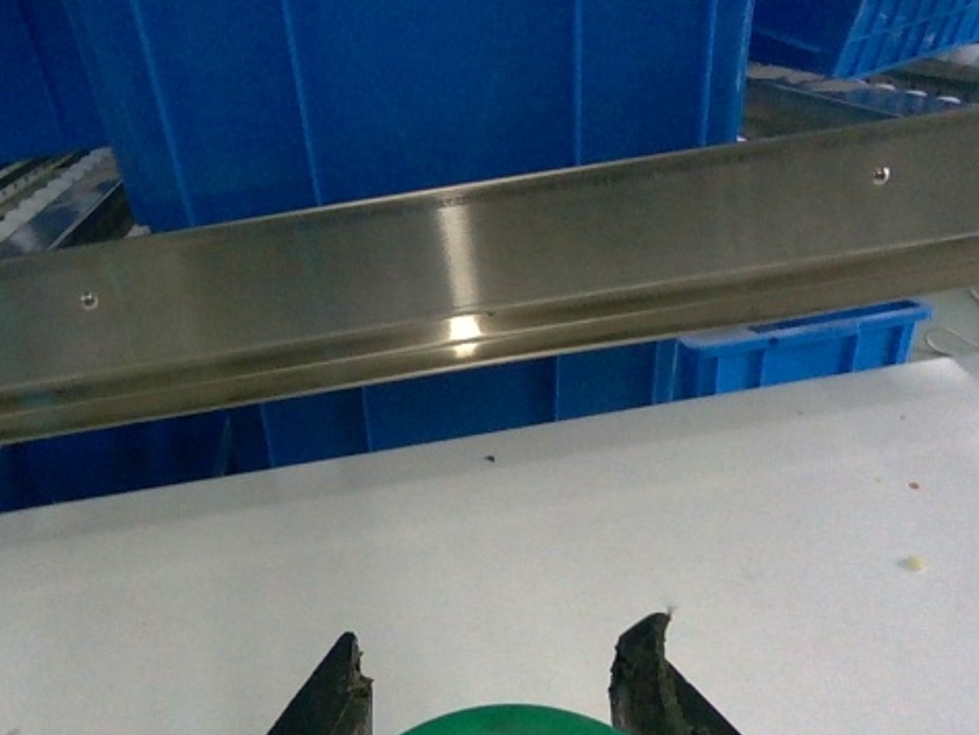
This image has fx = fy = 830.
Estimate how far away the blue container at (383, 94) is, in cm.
40.9
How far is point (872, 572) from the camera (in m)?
0.421
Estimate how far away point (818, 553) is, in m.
0.433
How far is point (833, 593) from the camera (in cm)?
41.3
